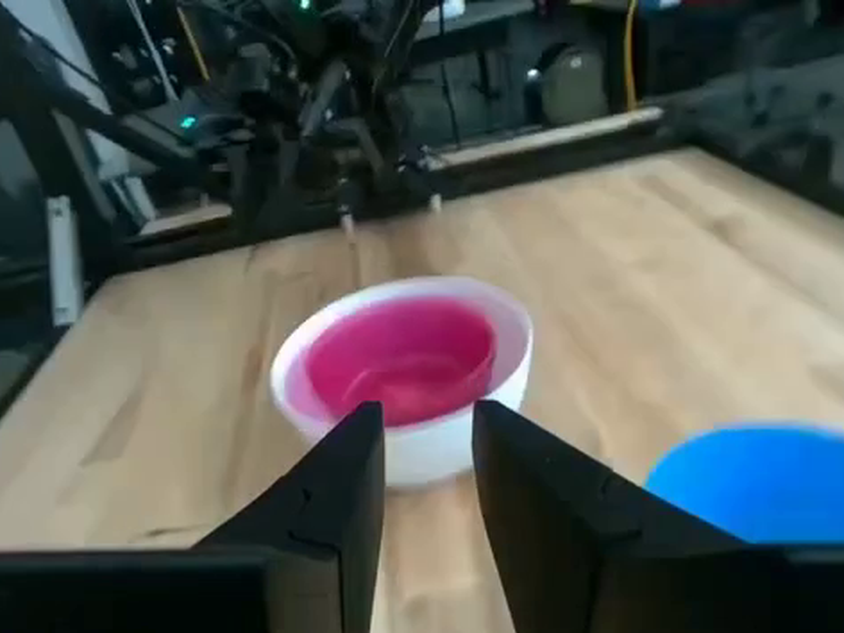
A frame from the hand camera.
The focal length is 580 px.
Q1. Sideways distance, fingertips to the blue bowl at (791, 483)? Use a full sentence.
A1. The sideways correction needed to align the end effector with the blue bowl at (791, 483) is 18.1 cm right.

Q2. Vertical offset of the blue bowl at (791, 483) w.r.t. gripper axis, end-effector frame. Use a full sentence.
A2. Viewed through the wrist-mounted camera, the blue bowl at (791, 483) is displaced vertically from the gripper's boresight by 10.6 cm down.

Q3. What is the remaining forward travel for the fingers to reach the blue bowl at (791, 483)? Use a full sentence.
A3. In the pointing direction, the distance still to close between the jaws and the blue bowl at (791, 483) is 12.6 cm.

